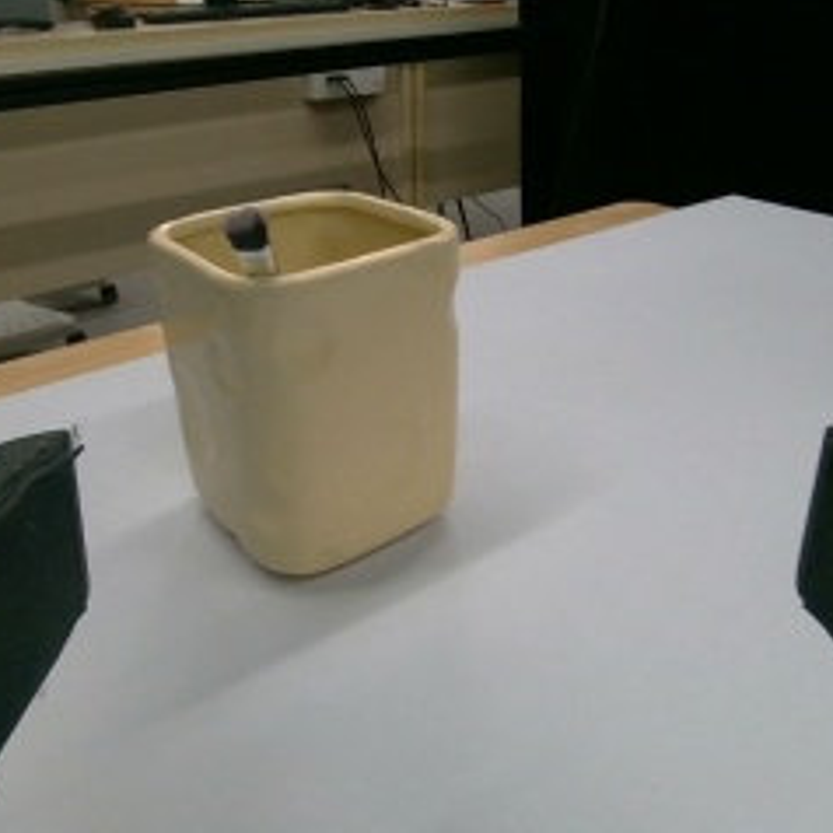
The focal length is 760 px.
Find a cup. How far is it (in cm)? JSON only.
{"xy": [313, 376], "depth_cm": 21.5}
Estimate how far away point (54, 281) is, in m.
1.38
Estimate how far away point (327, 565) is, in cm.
25.2
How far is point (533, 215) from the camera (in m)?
1.60
